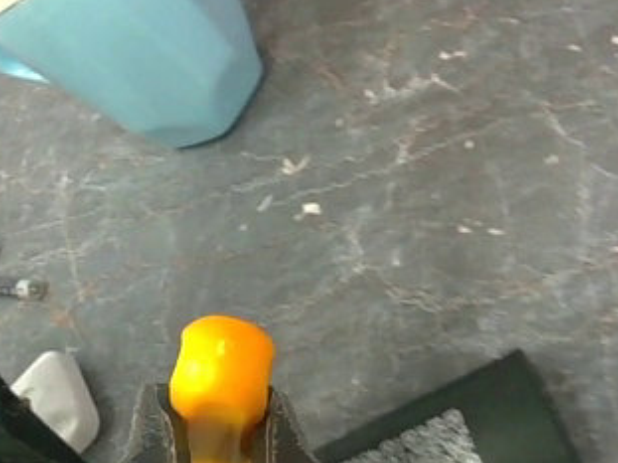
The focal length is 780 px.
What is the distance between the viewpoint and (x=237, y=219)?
12.61 inches

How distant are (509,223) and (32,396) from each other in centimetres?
19.7

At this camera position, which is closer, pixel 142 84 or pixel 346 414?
pixel 346 414

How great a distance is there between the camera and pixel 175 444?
0.118 meters

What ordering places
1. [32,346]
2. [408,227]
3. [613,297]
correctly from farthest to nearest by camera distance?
[32,346] > [408,227] > [613,297]

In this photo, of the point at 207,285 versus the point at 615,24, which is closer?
the point at 615,24

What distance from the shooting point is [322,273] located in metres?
0.286

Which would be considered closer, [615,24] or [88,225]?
[615,24]

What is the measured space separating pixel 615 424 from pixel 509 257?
0.061m

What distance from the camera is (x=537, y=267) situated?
24.4 cm

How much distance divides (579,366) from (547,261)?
35 millimetres

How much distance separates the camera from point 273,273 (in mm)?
298

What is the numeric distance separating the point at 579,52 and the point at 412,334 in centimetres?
10.9

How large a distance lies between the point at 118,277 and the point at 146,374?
5.5cm

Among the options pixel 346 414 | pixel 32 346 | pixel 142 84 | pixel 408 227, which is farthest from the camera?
pixel 32 346

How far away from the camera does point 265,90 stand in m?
0.346

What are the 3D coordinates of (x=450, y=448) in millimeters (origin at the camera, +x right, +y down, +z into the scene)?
(39, 61, 217)

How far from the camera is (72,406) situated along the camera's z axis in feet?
0.986

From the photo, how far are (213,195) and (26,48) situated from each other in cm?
9.7

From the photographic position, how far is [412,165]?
0.287 m

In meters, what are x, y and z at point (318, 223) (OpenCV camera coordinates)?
(0.003, -0.002, 0.297)

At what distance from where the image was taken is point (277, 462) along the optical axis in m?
0.111

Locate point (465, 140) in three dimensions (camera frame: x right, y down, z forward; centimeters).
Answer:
(5.4, -3.1, 28.0)
